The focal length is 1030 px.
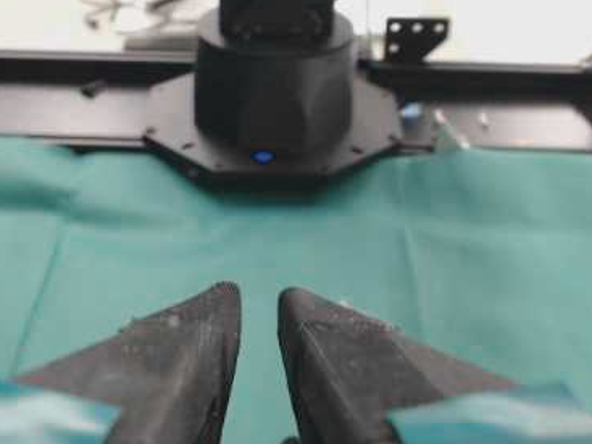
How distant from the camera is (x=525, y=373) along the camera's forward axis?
2.038 feet

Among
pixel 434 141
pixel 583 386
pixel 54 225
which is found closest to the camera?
pixel 583 386

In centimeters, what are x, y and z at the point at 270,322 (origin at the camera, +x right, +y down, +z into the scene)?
(-1.6, 6.4, 65.4)

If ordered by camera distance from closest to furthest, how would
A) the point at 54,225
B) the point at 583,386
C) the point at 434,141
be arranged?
1. the point at 583,386
2. the point at 54,225
3. the point at 434,141

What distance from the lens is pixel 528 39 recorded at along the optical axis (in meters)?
2.397

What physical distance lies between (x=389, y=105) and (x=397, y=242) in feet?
0.589

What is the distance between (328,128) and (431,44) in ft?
0.795

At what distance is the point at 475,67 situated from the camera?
3.338ft

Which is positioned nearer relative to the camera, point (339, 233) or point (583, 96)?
point (339, 233)

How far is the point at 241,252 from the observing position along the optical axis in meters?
0.725

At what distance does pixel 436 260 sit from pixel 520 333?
0.311 ft

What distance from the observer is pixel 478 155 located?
83.0 cm

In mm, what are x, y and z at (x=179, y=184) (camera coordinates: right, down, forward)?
(-88, -28, 776)

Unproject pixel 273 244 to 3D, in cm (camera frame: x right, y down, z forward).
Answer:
(-1.6, 1.6, 73.7)

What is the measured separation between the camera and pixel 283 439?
0.555 m

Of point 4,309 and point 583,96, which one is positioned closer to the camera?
point 4,309

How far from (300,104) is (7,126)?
0.861ft

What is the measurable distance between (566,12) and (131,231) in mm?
2068

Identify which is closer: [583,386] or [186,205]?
[583,386]

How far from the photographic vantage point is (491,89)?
102.1 centimetres

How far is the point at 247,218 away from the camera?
2.511 ft

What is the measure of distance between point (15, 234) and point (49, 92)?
0.253 meters

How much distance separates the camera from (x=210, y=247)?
0.727 metres
